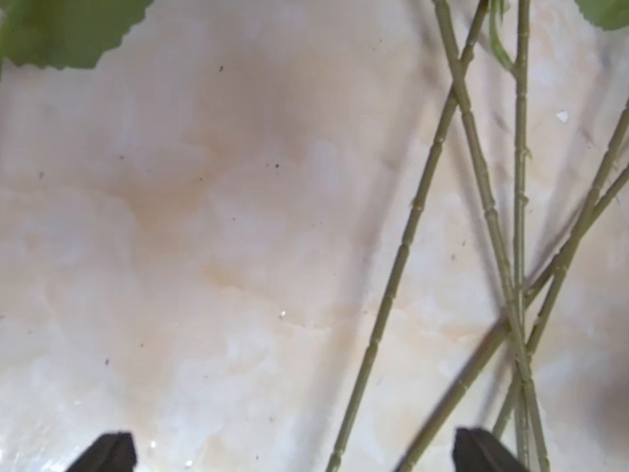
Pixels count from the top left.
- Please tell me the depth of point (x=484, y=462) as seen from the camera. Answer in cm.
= 8.9
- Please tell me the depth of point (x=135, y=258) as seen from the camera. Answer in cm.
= 14.1
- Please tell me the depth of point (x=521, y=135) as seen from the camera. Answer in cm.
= 20.0
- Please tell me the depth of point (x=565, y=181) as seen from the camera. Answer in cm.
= 21.3
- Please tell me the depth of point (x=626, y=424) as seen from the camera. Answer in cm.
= 24.3
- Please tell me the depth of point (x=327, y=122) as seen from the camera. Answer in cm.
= 16.3
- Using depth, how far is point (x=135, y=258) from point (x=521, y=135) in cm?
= 16.5
